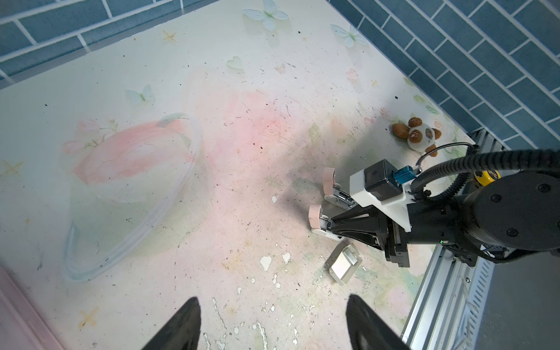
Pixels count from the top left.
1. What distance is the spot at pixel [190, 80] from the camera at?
The depth is 38.0 cm.
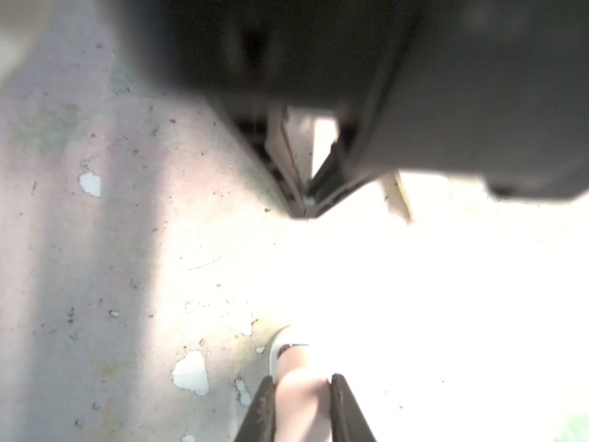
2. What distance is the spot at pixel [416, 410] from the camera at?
The depth is 12.5 cm.
